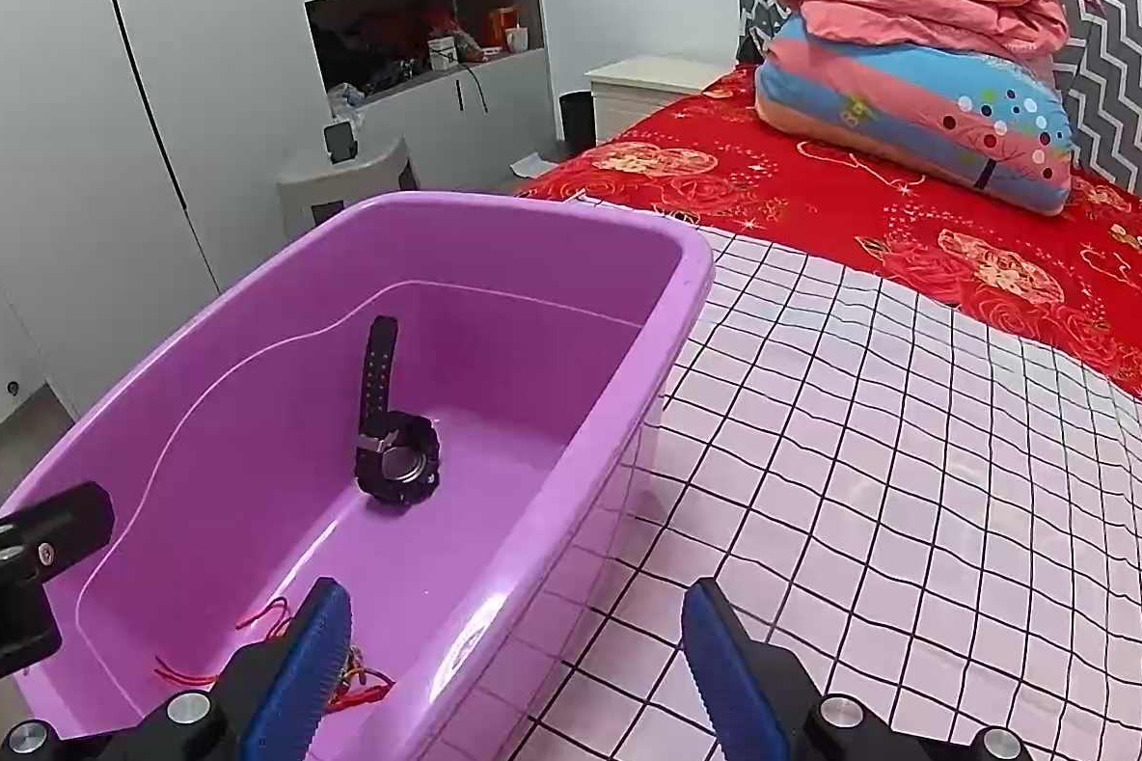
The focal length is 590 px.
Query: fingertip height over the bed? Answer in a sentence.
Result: The drop is 0.213 m.
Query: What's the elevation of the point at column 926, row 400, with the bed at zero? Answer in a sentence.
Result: Its height is 0.000 m.
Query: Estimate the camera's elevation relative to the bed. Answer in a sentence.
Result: The camera is at 0.333 m.
